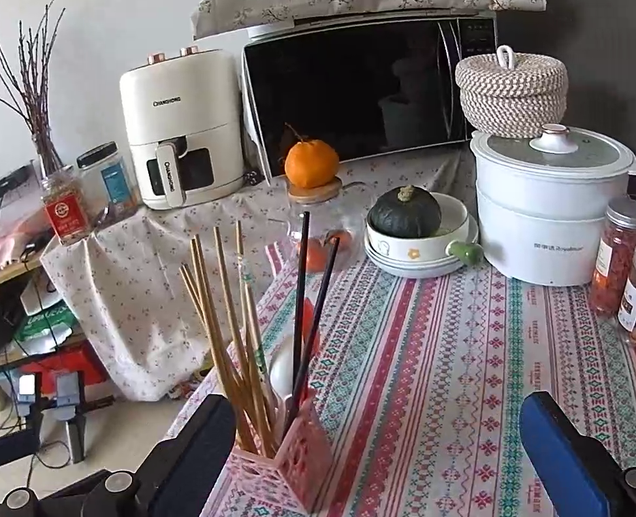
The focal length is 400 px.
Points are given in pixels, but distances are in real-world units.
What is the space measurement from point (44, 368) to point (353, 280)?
88.0 cm

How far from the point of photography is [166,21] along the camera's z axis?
0.78 meters

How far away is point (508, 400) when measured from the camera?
35.7cm

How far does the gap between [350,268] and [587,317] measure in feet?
1.15

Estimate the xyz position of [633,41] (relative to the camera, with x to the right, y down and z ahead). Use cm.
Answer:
(49.9, -38.2, 44.1)

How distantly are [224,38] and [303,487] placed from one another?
79.5cm

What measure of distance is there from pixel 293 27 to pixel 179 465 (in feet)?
2.14

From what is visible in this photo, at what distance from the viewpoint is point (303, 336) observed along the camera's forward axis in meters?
0.30

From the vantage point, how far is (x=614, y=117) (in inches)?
21.67

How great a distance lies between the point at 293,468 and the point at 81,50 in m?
1.01

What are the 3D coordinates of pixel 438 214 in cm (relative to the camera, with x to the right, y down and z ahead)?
(16.8, -6.4, 54.9)

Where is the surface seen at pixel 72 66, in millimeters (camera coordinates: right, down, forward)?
(-627, -478, 785)

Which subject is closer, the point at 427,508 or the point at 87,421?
the point at 427,508

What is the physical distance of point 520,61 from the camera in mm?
502

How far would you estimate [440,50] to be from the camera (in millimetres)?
617

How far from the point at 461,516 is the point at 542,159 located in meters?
0.41

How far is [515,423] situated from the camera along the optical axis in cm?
33.2

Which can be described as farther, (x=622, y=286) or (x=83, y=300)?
(x=83, y=300)

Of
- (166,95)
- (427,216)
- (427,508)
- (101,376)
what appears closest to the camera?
(427,508)

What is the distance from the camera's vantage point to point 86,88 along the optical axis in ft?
2.68

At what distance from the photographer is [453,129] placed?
695mm

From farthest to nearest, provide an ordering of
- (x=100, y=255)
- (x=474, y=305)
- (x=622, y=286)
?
(x=100, y=255) > (x=474, y=305) > (x=622, y=286)

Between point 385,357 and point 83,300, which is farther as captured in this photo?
point 83,300
